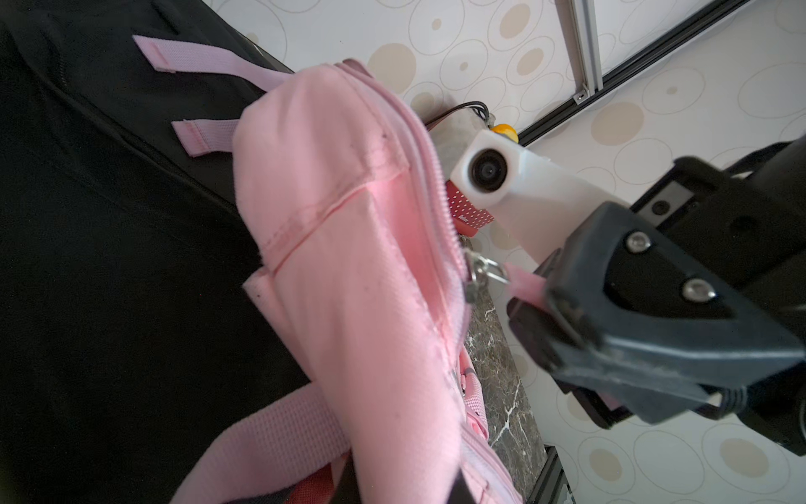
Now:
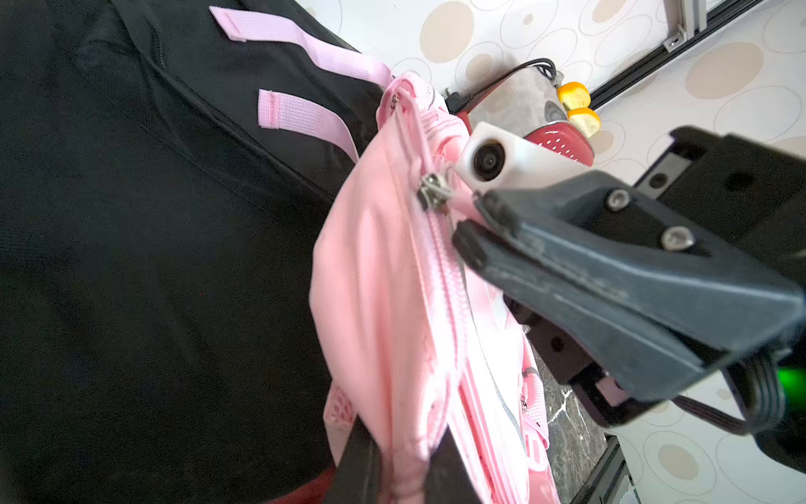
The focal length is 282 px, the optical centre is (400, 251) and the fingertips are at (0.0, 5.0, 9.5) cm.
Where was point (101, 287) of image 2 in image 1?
out of view
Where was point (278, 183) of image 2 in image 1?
[205, 214]
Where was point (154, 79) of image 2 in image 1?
[52, 100]
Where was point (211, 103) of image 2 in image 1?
[126, 128]
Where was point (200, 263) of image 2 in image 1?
[97, 311]
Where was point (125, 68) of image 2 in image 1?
[11, 84]
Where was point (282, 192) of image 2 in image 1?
[209, 224]
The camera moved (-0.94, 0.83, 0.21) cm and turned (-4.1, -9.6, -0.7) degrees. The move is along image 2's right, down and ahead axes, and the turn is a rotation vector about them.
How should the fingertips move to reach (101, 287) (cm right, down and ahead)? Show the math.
Match in image 1: out of view, so can't triangulate
Depth ≈ 12.8 cm
Right of the camera = (x − centre x) × depth / focal length = (101 − 400) × 12.8 / 282 = -13.6 cm
Down from the camera = (y − centre y) × depth / focal length = (287 − 251) × 12.8 / 282 = 1.6 cm
Offset = (right, down, depth) − fingertips = (-13.6, 1.6, 12.8) − (0.0, 5.0, 9.5) = (-13.6, -3.4, 3.3) cm
Would the fingertips close on that exact spot? no
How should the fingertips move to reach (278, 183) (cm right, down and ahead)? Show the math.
Match in image 1: (205, 214)
Lens distortion: small, but non-square pixels can throw off triangulation
Depth ≈ 21.9 cm
Right of the camera ≈ -9.4 cm
Down from the camera ≈ -4.9 cm
Offset = (right, down, depth) − fingertips = (-9.4, -4.9, 21.9) − (0.0, 5.0, 9.5) = (-9.4, -9.9, 12.4) cm
Would the fingertips close on that exact spot? no
